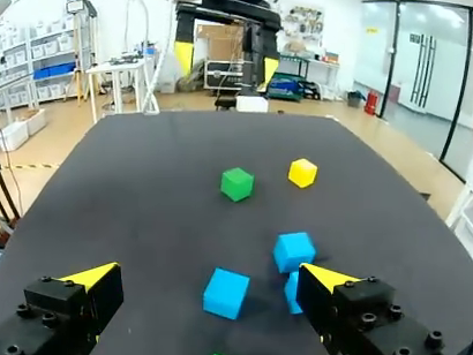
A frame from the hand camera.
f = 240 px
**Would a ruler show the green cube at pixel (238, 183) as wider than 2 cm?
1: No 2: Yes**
2

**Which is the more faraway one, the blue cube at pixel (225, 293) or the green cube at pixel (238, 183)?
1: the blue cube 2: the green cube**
2

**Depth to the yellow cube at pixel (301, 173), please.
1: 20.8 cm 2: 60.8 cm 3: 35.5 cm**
3

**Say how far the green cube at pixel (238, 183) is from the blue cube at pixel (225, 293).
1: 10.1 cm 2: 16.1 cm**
2

